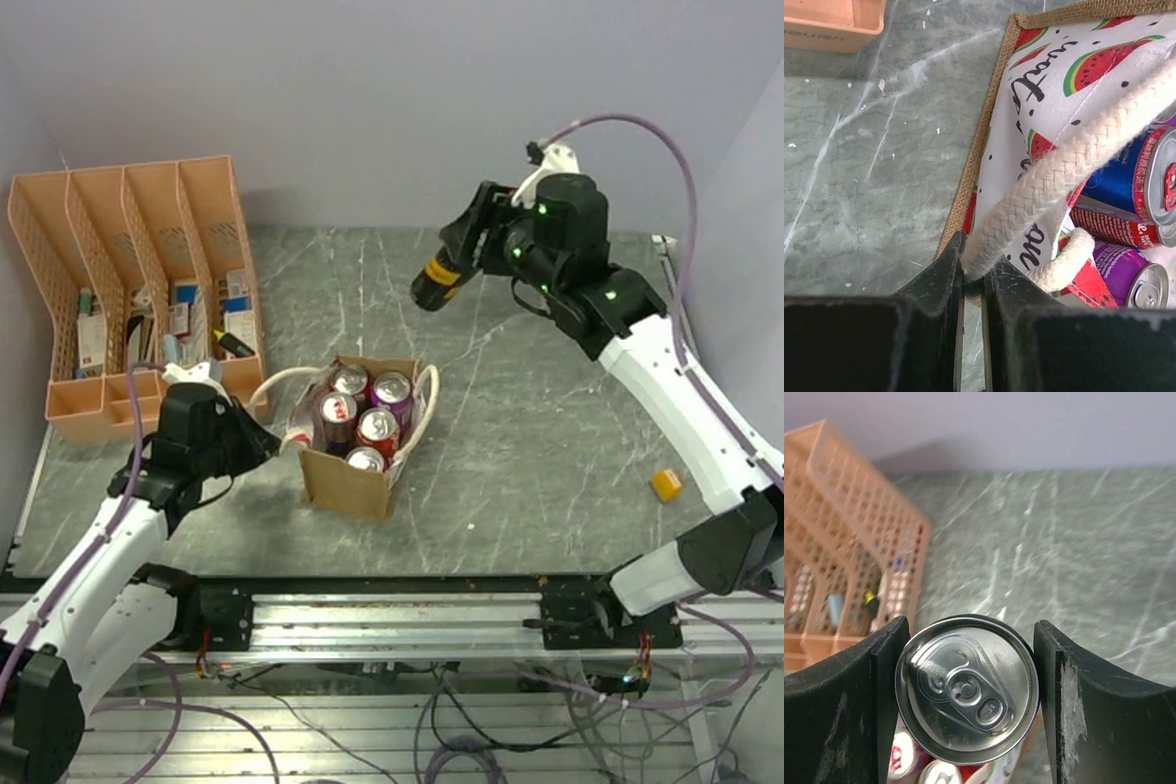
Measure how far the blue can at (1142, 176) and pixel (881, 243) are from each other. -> 16.2 centimetres
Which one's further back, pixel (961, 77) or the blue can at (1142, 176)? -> pixel (961, 77)
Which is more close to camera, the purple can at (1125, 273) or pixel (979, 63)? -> the purple can at (1125, 273)
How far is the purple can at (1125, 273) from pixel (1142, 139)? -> 9.0 centimetres
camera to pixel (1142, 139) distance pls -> 15.4 centimetres
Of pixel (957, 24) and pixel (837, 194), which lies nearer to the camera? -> pixel (837, 194)
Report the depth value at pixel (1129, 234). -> 21.0 centimetres
